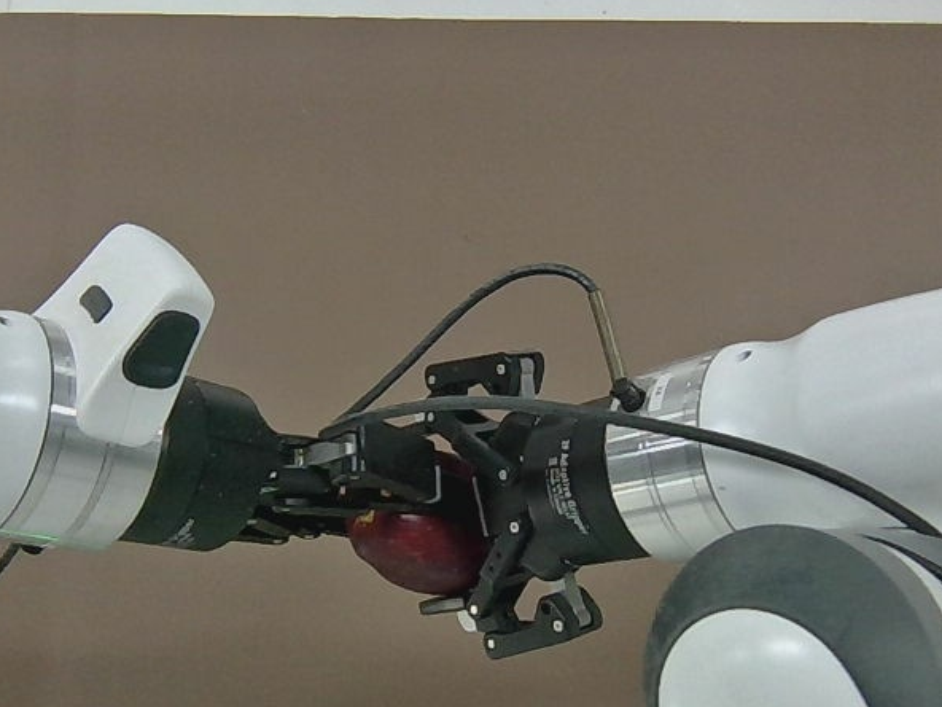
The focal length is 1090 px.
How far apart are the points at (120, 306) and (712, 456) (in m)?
0.234
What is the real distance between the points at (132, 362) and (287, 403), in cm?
47.8
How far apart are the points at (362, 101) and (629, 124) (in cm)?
22.8
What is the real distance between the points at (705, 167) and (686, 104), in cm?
5.8
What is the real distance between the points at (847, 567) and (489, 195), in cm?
64.9
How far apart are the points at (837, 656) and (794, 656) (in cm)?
1.1
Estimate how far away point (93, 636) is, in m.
0.855
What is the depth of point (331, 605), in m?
0.862
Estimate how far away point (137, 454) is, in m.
0.423
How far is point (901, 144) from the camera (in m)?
0.924
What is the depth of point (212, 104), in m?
0.923
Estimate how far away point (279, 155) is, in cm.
91.4
